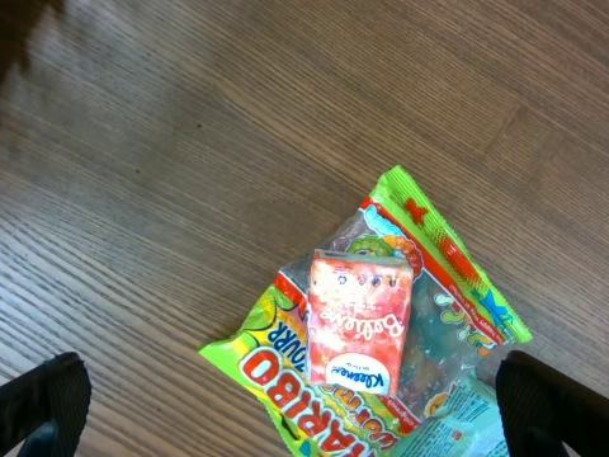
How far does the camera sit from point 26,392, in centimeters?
About 7.3 centimeters.
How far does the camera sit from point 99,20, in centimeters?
About 23.0 centimeters.
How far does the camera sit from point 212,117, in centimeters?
About 24.3 centimeters.
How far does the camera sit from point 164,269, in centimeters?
About 25.4 centimeters.
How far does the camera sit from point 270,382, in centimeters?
About 24.2 centimeters.
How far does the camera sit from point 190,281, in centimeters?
About 25.7 centimeters.
